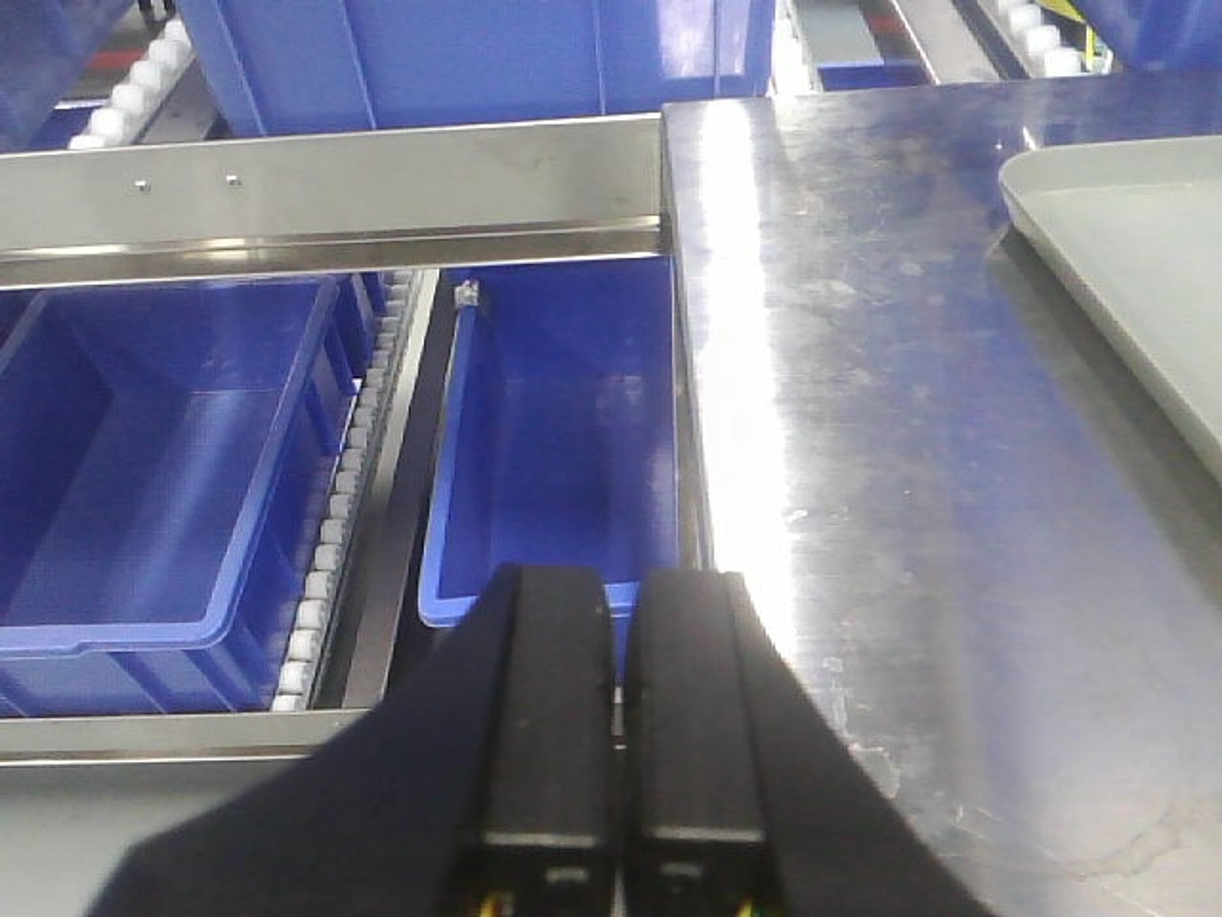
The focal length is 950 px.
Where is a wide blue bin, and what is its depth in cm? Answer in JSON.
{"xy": [291, 65], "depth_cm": 52.2}
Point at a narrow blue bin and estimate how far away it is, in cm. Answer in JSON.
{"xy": [172, 415], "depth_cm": 113.5}
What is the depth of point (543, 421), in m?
1.11
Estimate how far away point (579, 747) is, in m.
0.09
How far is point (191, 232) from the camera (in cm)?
58.6
